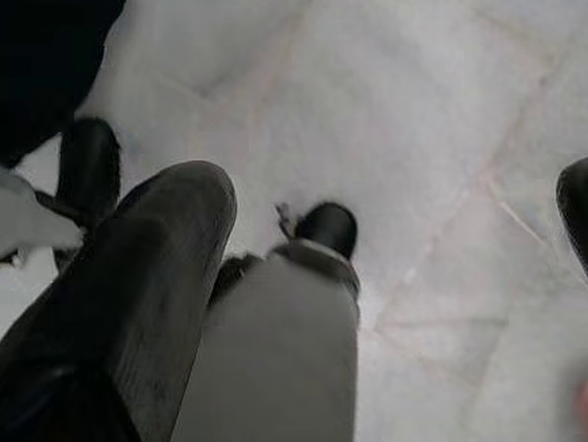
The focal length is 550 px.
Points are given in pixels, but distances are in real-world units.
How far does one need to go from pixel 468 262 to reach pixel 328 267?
0.38 metres

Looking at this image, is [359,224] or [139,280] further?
[359,224]

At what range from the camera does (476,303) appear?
616mm

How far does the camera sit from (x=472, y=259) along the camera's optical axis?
24.07 inches

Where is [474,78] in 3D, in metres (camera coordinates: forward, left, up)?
(0.591, -0.203, 0.159)

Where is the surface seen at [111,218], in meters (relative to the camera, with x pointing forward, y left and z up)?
(0.082, 0.027, 0.000)

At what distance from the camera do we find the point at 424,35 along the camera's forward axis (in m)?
0.59

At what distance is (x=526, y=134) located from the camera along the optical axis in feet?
1.94

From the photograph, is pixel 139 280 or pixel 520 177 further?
pixel 520 177

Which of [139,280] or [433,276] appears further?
[433,276]

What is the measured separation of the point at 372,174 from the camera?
0.61 m

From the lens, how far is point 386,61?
598mm

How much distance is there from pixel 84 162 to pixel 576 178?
0.60 metres

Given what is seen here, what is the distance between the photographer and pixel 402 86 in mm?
600

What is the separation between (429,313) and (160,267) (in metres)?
0.59

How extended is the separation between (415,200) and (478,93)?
0.14m

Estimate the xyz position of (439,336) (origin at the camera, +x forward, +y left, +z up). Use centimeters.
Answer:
(62.5, -16.9, -13.2)

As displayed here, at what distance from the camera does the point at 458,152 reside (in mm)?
601

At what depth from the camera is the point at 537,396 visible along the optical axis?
0.62 meters

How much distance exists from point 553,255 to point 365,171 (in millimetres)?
235

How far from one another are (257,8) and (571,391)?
56.4 centimetres
